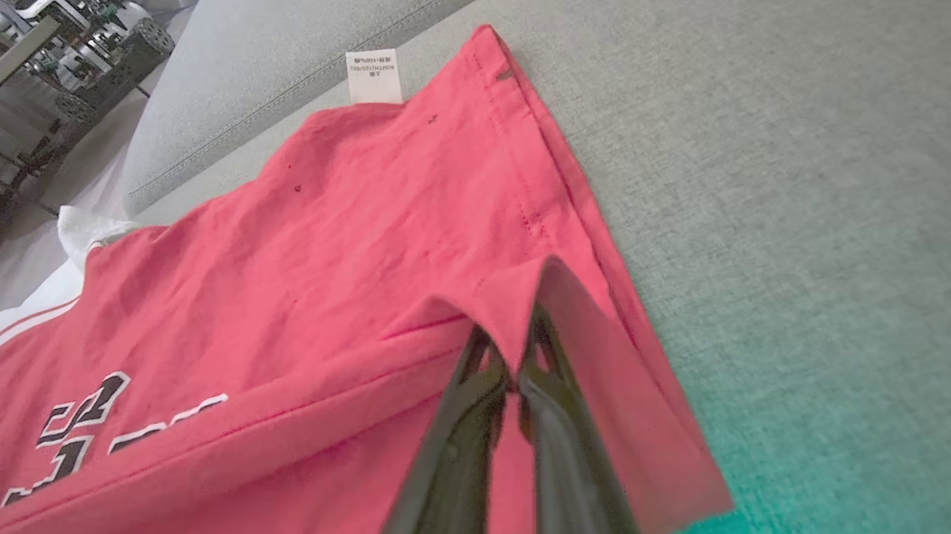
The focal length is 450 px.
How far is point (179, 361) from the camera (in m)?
0.179
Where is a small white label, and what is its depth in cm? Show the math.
Position in the image: (375, 77)
Opposite edges: (347, 79), (398, 75)
Apparent span = √((398 − 347)² + (79 − 75)²) = 51 px
Real span ≈ 2.5 cm
Depth = focal length × real span / apparent span = 450 × 2.5 / 51 = 22.1 cm
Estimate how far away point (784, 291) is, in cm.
11.5
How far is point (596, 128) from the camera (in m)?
0.168
